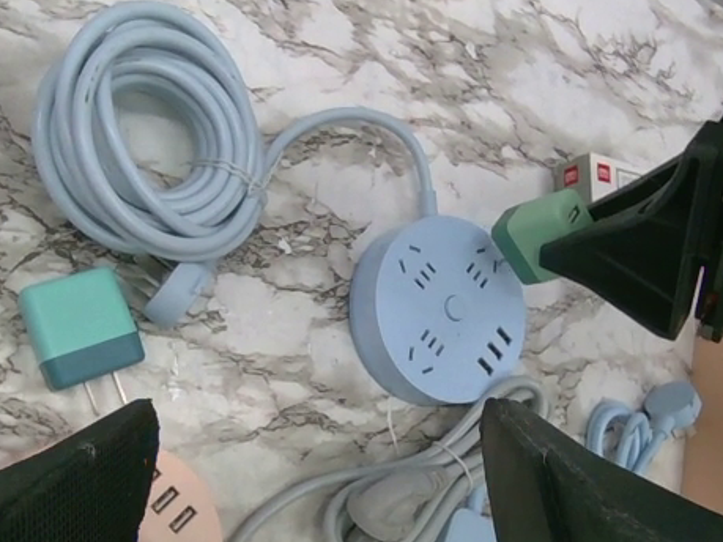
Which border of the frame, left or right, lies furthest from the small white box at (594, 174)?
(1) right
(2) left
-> 2
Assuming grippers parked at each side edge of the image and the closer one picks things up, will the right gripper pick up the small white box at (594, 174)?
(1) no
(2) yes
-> 2
